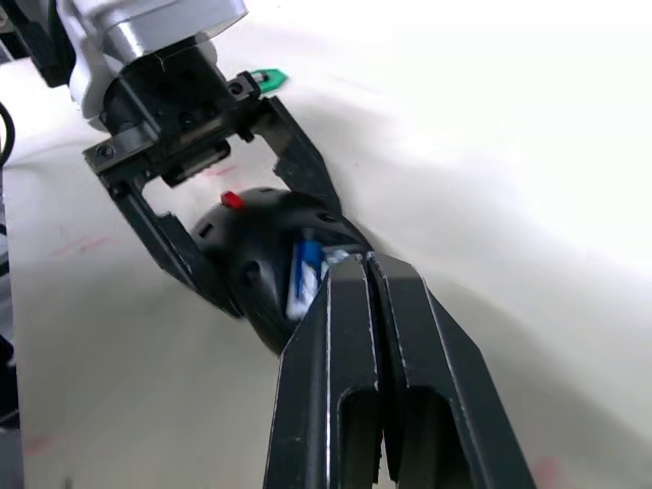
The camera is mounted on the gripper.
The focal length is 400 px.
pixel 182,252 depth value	6.5 in.
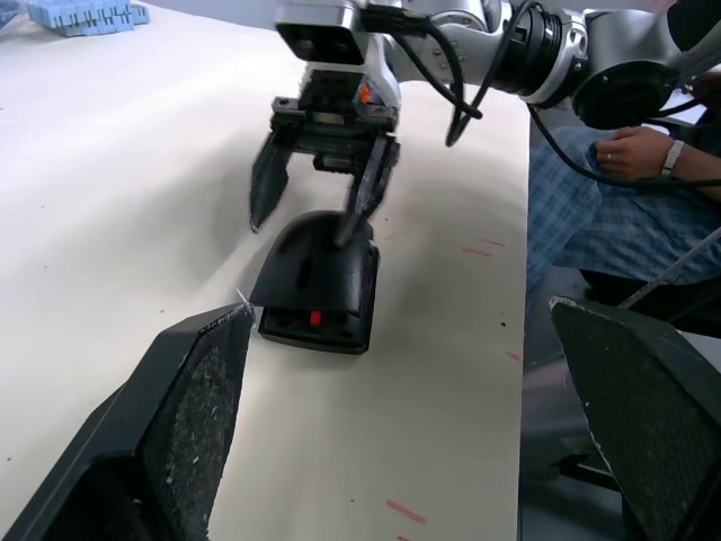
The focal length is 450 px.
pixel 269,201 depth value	10.1 in.
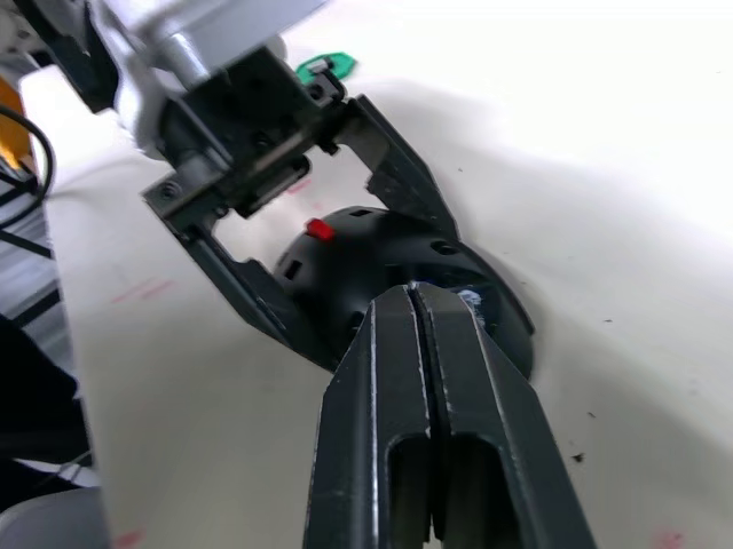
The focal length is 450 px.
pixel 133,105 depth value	5.4 in.
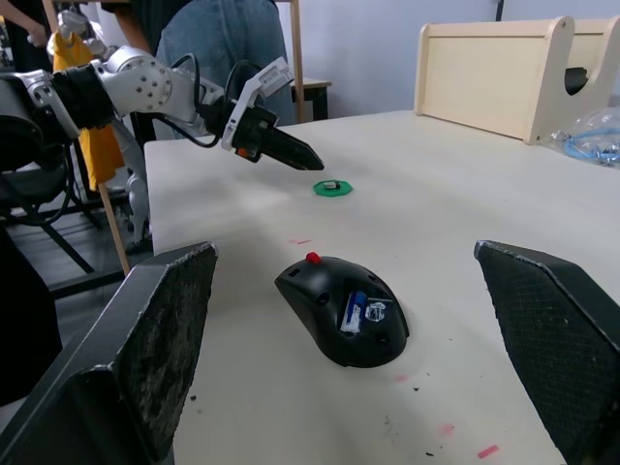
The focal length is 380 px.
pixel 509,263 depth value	3.4 in.
